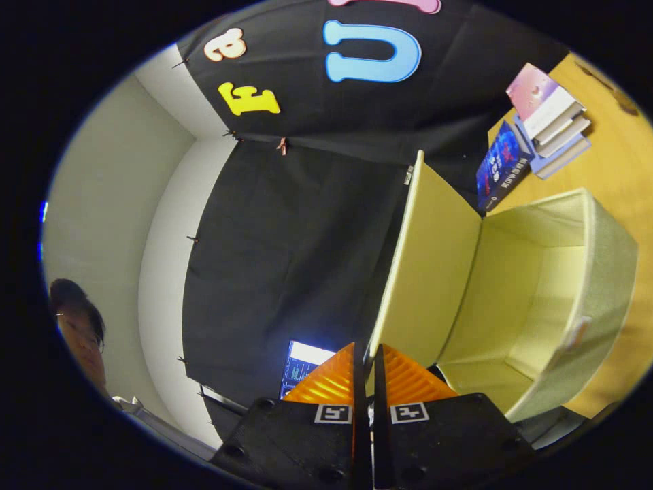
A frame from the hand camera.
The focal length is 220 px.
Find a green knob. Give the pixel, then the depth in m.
No green knob visible
